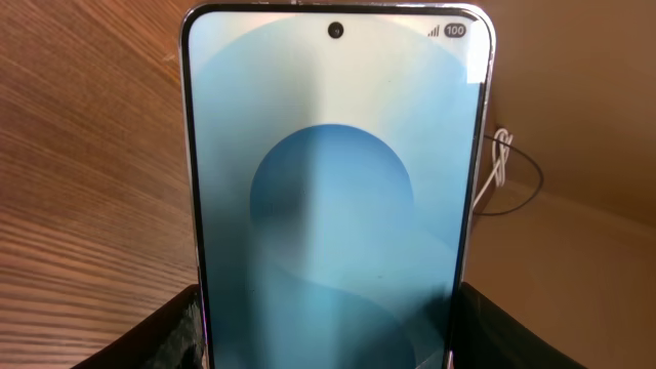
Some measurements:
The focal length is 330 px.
Question: Which sits in front relative to the camera, the point at (x=314, y=101) or the point at (x=79, y=153)?
Answer: point at (x=314, y=101)

Question: I want to know how far the point at (x=609, y=114) is from the point at (x=424, y=337). I need it in centimetres. Just the number.
Answer: 65.2

Question: Estimate the distance between the camera and the point at (x=498, y=267). I need it in centimetres. Just the number.
Answer: 81.8

Question: Estimate how far from the lens the point at (x=424, y=337) is. I need it in centimetres. Just the number.
Answer: 8.9

Question: What's the depth to the point at (x=505, y=273), in centimetres? Just the number.
Answer: 80.6

Question: So how far away from us is the point at (x=114, y=298) in this picture, in centimetres? Just the number.
Answer: 25.8

